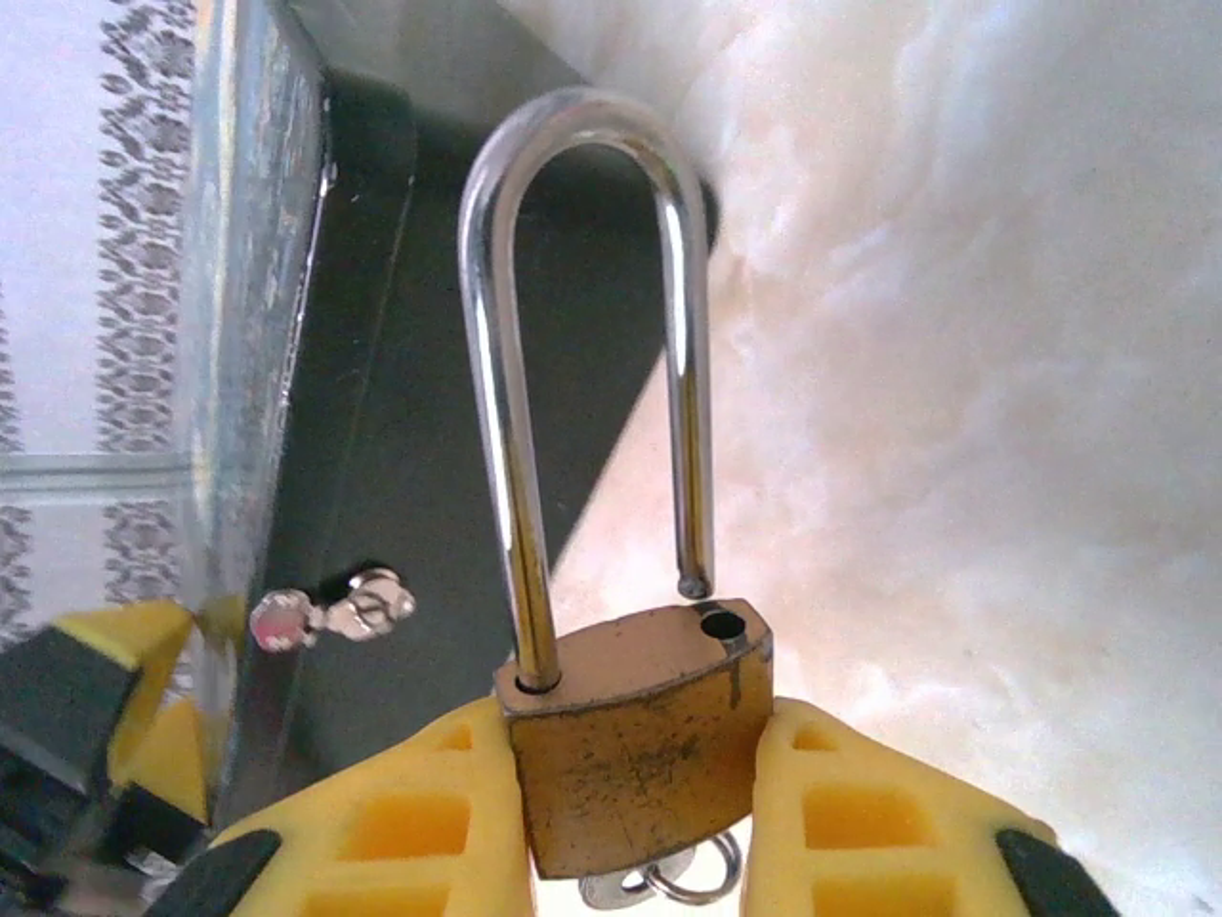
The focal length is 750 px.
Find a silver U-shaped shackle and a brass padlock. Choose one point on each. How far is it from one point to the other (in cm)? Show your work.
Silver U-shaped shackle: pixel (566, 119), depth ≈ 7.4 cm
Brass padlock: pixel (634, 744), depth ≈ 8.1 cm
Difference across the image ≈ 6.5 cm
Depth difference = 8.1 - 7.4 = 0.7 cm
Distance = √(difference across the image² + depth difference²) = √(6.5² + 0.7²) = 6.5 cm
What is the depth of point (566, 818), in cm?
6.6
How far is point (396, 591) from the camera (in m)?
0.191
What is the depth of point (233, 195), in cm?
18.7
